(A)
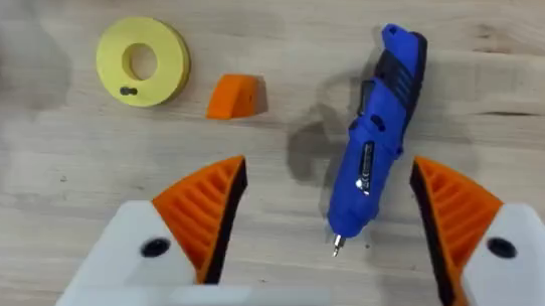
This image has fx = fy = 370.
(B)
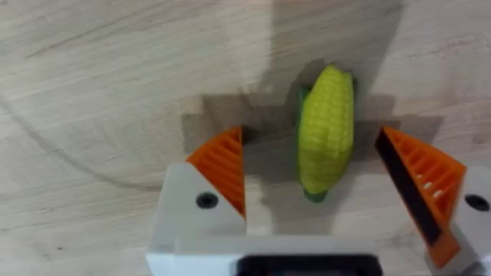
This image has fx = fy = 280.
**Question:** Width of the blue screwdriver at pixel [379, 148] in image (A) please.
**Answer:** 0.053 metres

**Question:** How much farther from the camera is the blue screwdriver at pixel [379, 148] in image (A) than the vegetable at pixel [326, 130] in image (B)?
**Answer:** 0.174 metres

